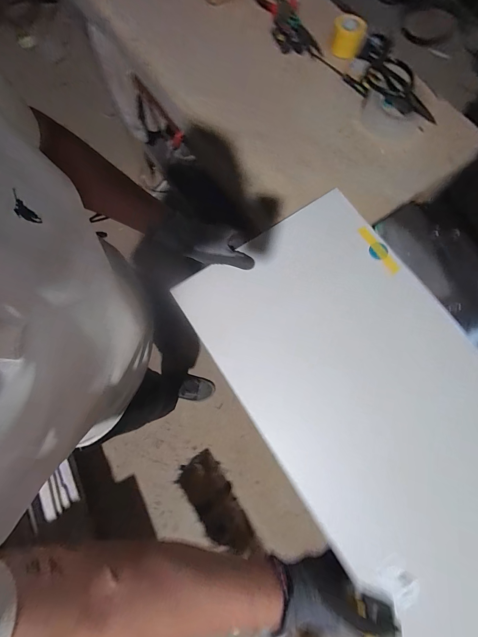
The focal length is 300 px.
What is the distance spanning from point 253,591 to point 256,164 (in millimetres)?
701

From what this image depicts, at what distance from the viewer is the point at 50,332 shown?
274 mm

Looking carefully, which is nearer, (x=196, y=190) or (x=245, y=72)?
(x=245, y=72)

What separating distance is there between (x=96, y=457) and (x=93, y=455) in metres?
0.020

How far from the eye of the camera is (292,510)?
1.259 meters

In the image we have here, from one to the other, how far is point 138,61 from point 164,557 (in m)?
0.989

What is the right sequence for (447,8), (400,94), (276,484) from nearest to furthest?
(400,94) → (276,484) → (447,8)

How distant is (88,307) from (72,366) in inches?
2.53

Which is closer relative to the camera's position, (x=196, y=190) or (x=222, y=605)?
(x=222, y=605)

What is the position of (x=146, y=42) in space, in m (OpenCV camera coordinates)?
(-0.219, -0.661, 0.669)

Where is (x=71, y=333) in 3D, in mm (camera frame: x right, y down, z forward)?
(-168, 13, 306)

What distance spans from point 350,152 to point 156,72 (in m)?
0.491

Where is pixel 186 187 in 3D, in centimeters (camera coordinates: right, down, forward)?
(-24.8, -64.3, 139.9)

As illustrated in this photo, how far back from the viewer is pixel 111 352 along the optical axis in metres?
0.399

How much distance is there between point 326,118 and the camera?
0.628 meters

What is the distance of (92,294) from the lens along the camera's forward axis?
328 mm

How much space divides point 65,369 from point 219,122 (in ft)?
1.980

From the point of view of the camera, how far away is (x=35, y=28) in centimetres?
164.3

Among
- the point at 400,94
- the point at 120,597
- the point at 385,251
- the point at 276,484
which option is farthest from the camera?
the point at 276,484

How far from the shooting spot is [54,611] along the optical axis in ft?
0.958

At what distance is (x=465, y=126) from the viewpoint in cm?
59.4

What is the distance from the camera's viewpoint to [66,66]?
1.656 meters

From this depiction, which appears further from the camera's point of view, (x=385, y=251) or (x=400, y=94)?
(x=400, y=94)
